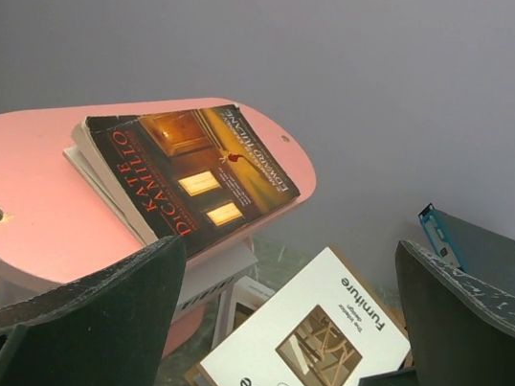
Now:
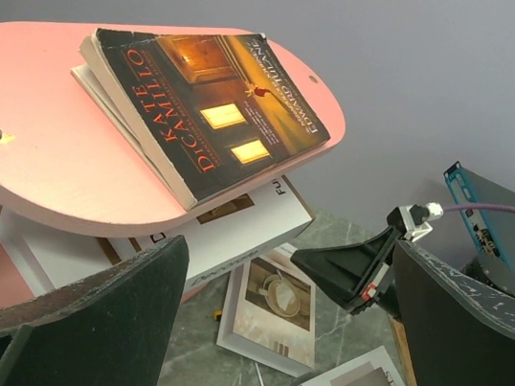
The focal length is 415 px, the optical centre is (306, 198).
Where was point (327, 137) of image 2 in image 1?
[298, 194]
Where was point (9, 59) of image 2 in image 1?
[9, 146]
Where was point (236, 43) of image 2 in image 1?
[211, 115]
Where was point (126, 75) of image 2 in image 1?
[112, 154]
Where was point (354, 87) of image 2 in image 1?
[328, 139]
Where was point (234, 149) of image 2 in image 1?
[209, 213]
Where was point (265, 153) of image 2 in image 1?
[238, 214]
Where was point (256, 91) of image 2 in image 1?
[229, 157]
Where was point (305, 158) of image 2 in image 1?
[277, 215]
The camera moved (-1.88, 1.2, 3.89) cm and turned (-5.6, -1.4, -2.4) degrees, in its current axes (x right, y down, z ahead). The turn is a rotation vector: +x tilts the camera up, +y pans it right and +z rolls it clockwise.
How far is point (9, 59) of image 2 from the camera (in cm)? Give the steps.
Same point in image 1: (9, 146)
Lens distortion: small
Without the rotation = (9, 146) rotated by (5.6, 1.4, 2.4) degrees = (22, 93)
Disparity in y = 93 - 59 = 34 px
Pixels from centre = 93 - 198 = -105 px
Depth = (focal length * move down - pixels from centre * move ahead) / disparity = (415 * 1.2 - (-105) * 3.89) / 34 = (498 - (-408.45)) / 34 = 906.45 / 34 = 26.7 cm
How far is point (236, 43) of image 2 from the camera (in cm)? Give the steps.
Same point in image 1: (211, 115)
Lens distortion: small
Without the rotation = (211, 115) rotated by (5.6, 1.4, 2.4) degrees = (224, 69)
Disparity in y = 69 - 43 = 26 px
Pixels from centre = 69 - 198 = -129 px
Depth = (focal length * move down - pixels from centre * move ahead) / disparity = (415 * 1.2 - (-129) * 3.89) / 26 = (498 - (-501.81)) / 26 = 999.81 / 26 = 38.5 cm
